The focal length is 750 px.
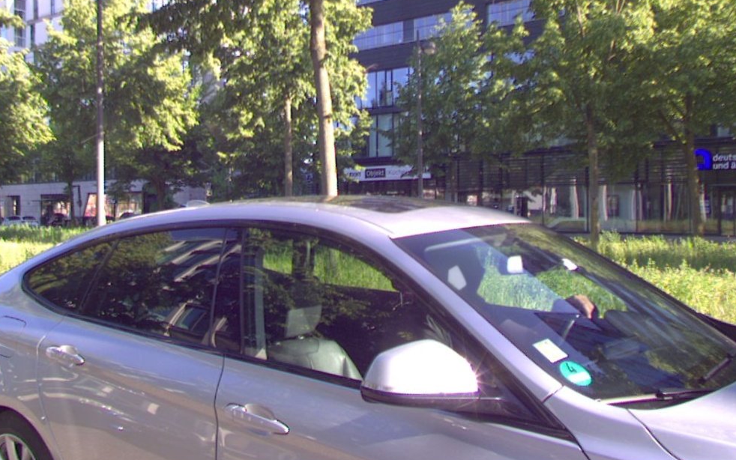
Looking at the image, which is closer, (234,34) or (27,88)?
(234,34)

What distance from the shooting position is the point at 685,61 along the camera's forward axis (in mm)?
18443

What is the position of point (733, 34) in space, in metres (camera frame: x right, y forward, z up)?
(11.89, 26.33, 6.32)

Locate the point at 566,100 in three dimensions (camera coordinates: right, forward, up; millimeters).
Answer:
(4737, 18934, 3079)

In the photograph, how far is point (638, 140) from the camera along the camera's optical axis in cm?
2790

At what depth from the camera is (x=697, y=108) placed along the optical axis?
27476mm

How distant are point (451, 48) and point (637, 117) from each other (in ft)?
29.7

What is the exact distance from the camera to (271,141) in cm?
3531

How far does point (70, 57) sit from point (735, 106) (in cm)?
2491

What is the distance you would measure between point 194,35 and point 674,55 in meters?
12.2

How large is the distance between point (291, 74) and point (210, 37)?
12.4 m

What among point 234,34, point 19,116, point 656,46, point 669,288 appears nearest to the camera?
point 669,288

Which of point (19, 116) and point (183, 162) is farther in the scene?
point (183, 162)

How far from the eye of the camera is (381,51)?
170 ft

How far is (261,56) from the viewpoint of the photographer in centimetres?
2500

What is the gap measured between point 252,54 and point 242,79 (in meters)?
0.89

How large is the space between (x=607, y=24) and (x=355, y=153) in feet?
71.1

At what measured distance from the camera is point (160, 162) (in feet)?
143

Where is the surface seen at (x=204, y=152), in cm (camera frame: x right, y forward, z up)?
(-880, 3934, 406)

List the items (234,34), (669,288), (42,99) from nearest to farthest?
(669,288) → (234,34) → (42,99)

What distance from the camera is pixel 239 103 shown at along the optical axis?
2604cm

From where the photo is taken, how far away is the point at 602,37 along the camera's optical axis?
59.3 feet

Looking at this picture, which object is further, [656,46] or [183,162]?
[183,162]
